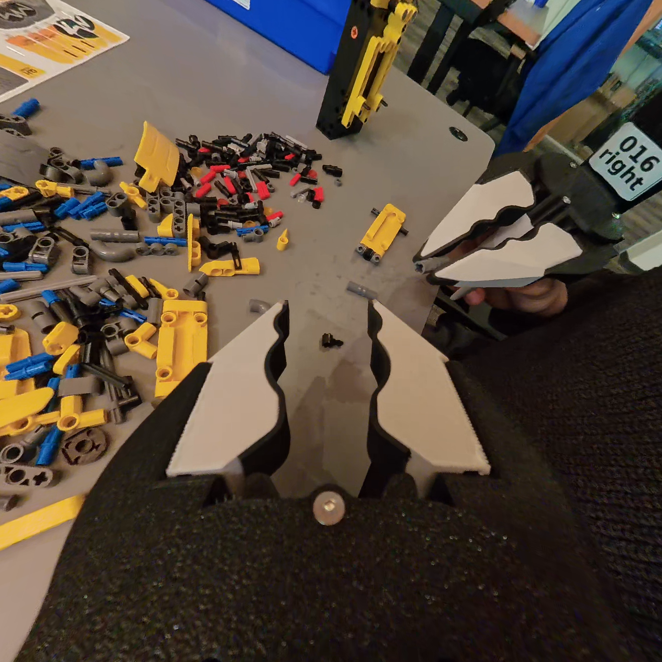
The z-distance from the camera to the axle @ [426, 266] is 0.13 meters.
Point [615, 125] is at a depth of 3.18 meters.
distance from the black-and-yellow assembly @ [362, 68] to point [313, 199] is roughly 0.13 meters
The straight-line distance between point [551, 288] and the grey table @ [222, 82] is 0.37 meters.
